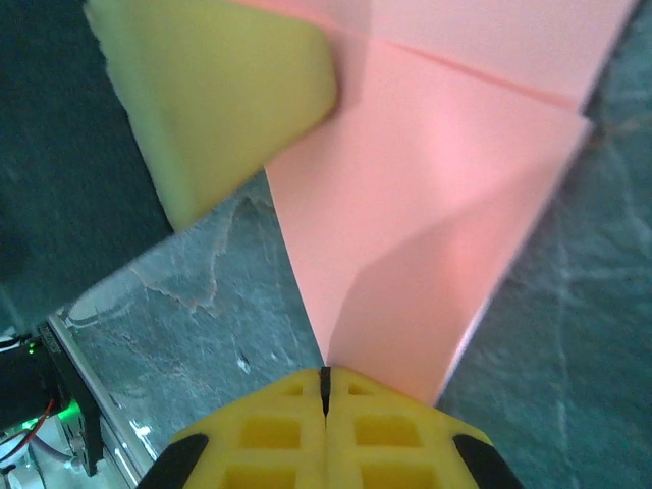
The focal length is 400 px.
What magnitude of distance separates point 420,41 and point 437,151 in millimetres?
18

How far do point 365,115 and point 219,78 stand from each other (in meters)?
0.03

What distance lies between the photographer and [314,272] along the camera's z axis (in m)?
0.09

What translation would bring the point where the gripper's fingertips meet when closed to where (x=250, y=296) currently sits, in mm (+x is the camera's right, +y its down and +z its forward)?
(-24, -19, 22)

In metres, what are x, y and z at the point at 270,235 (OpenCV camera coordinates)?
(-0.015, -0.001, 0.104)

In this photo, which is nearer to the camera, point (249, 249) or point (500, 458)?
point (500, 458)

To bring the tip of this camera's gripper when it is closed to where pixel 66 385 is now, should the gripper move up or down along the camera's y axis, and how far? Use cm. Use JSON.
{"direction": "down", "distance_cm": 7.8}

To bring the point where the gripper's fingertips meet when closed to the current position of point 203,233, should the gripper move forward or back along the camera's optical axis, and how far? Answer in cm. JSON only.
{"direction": "forward", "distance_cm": 3.4}

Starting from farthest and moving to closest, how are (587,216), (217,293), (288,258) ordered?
(217,293) > (288,258) > (587,216)

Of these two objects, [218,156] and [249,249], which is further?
[249,249]

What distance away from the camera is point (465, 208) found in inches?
2.56

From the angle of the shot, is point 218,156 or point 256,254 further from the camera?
point 256,254

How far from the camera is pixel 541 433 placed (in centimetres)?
6.4

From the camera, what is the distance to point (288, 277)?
0.332 ft

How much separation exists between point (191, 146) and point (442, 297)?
0.05 metres

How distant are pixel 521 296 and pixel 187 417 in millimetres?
154

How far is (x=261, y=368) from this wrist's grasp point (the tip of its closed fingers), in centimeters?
3.3

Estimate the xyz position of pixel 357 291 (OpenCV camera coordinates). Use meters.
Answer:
(0.006, 0.011, 0.085)

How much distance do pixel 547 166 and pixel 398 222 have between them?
0.088 feet

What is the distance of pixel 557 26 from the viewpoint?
2.03 inches

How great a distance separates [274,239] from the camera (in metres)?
0.10

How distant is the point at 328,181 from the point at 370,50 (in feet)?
0.09

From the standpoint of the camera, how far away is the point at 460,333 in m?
0.07

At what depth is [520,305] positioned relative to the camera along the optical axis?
6.2 centimetres

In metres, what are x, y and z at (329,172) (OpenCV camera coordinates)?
(0.000, -0.014, 0.084)

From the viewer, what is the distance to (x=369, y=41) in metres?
0.07

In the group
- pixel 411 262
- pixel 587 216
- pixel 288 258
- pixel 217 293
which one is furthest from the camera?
pixel 217 293
